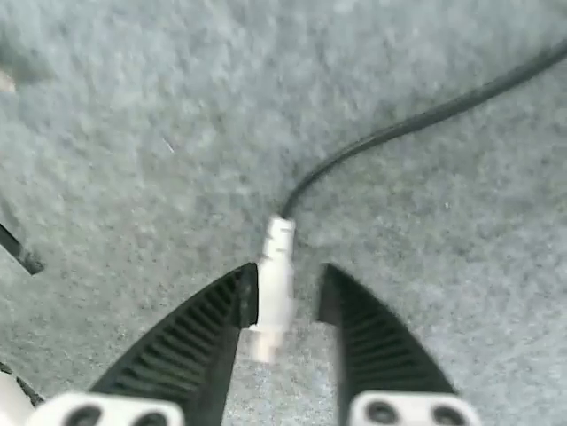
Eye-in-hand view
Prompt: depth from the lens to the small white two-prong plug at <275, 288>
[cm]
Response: 15.3

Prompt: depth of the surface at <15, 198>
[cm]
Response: 14.9

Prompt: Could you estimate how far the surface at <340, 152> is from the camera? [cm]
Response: 13.1

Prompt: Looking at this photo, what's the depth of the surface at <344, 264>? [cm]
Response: 15.2

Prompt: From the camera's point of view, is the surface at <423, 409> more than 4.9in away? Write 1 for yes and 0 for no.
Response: 0

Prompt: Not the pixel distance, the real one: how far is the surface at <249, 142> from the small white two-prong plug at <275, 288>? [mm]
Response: 57

